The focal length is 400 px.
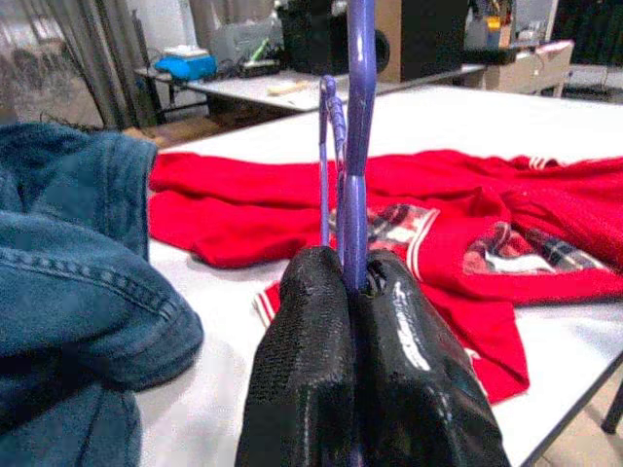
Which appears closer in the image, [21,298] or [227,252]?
[21,298]

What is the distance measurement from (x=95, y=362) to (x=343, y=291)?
193 mm

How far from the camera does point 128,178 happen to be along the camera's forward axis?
0.997 ft

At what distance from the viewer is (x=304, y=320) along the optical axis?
0.213ft

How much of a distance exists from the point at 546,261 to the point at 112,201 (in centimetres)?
34.5

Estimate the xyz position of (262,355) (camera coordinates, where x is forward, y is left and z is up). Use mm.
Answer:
(65, 8, -20)

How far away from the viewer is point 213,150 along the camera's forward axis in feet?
2.24

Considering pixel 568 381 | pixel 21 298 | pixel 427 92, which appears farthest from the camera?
pixel 427 92

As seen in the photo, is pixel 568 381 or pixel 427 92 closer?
pixel 568 381

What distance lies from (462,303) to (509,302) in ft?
0.11

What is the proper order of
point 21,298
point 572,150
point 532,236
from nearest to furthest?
point 21,298
point 532,236
point 572,150

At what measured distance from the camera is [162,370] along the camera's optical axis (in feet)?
0.77

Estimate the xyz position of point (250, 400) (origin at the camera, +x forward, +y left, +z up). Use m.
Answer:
(0.060, 0.009, -0.025)

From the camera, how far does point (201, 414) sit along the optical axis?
0.756ft

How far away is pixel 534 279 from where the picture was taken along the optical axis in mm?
288

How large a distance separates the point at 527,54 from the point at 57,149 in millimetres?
1373

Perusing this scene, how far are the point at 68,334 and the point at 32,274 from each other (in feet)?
0.11

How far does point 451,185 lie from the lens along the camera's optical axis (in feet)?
1.37

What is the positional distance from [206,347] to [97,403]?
0.07 m

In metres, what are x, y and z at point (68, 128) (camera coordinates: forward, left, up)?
(0.323, 0.199, 0.088)

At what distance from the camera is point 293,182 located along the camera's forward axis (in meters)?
0.48

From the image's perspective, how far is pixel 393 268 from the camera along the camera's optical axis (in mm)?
75
